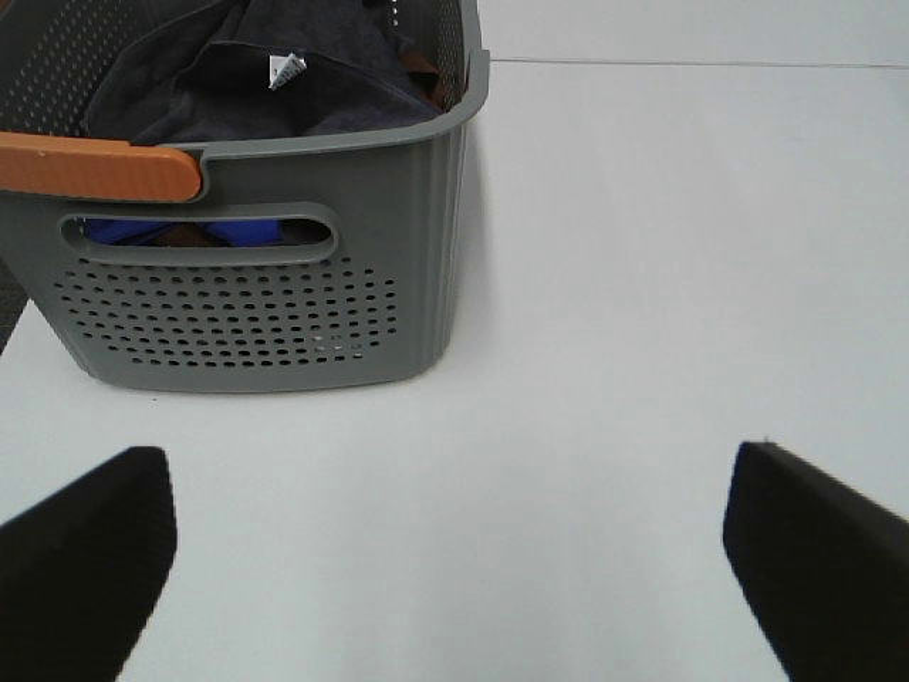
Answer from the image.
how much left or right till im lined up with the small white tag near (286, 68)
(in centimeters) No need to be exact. It comes to 10cm left.
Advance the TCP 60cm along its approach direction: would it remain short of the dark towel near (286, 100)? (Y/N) N
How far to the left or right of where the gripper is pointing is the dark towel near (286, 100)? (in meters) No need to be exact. Something like 0.11m left.
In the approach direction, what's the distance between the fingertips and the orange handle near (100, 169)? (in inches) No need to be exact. The orange handle near (100, 169): 7in.
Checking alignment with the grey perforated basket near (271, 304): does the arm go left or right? I'd say left.
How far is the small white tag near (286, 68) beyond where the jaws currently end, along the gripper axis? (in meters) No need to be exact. About 0.37m.
